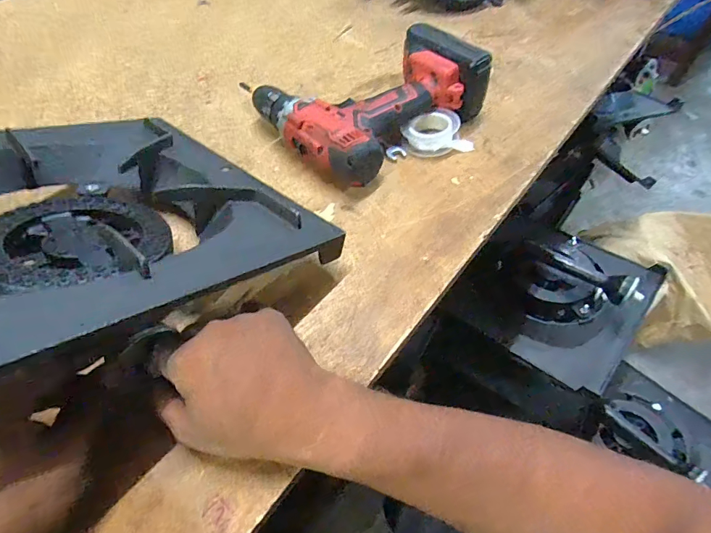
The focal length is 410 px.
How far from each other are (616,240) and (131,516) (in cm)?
119.0

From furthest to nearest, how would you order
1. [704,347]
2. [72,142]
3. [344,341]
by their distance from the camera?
[704,347] → [72,142] → [344,341]

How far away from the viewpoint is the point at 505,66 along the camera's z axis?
535 mm

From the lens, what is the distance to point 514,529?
241mm

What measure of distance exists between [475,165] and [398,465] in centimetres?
30.8

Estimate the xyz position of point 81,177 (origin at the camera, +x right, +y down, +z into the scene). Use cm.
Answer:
(-25.2, -8.2, 37.7)

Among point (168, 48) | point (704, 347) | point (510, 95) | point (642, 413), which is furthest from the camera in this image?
point (704, 347)

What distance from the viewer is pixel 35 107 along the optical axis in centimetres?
52.2

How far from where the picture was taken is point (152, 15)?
0.670 metres

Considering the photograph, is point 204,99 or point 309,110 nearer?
point 309,110

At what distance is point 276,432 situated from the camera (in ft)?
0.767

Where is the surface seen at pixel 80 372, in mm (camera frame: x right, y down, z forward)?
(-169, 66, 252)

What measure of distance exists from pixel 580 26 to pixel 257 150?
0.508 m

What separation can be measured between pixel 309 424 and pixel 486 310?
20.66 inches

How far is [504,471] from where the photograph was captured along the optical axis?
24.4 centimetres

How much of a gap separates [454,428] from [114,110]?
0.537 m

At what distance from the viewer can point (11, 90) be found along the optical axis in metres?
0.545

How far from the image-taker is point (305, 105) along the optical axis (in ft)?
1.377

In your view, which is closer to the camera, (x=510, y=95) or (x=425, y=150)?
(x=425, y=150)

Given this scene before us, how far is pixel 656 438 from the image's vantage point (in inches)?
30.01

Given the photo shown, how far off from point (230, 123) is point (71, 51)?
0.327 metres

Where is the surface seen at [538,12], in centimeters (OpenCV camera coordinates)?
(27.5, -38.1, 62.4)

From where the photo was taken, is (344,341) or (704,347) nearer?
(344,341)
